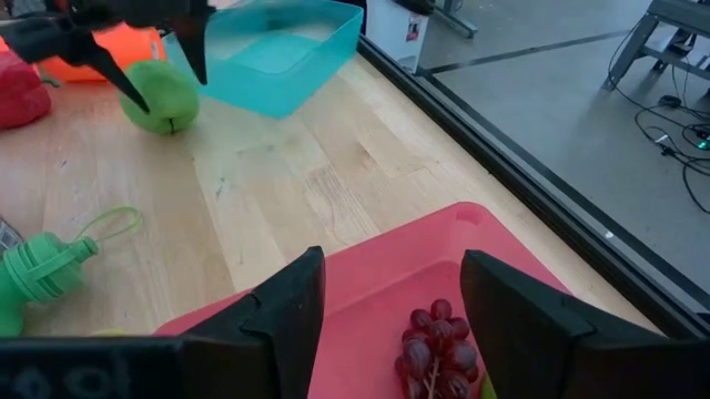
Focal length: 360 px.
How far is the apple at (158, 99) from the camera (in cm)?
40.4
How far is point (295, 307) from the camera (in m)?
0.07
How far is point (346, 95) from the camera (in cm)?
50.3
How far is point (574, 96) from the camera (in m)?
2.25
